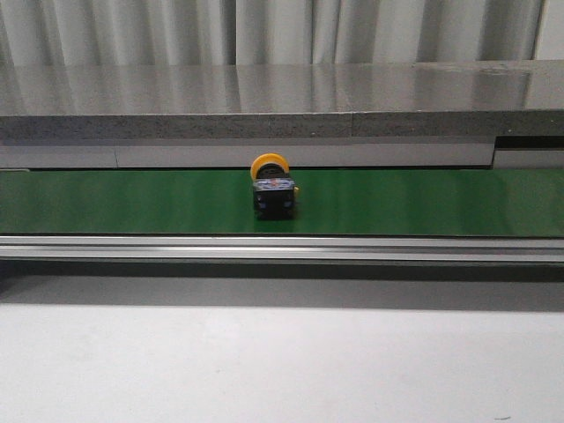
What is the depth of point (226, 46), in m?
1.233
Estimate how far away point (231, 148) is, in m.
0.689
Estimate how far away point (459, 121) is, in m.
0.639
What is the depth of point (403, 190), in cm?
43.2
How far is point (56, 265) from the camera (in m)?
0.443
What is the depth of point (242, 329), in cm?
35.4
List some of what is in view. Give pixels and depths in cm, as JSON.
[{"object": "aluminium conveyor frame rail", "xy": [85, 247], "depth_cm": 37.4}, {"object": "white curtain", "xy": [33, 33], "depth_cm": 125.7}, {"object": "grey cabinet front panel", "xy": [390, 155], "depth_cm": 68.0}, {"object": "grey stone countertop slab", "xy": [183, 100], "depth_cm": 128.8}]
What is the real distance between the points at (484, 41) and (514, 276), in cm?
101.7
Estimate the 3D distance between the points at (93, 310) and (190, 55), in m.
1.057
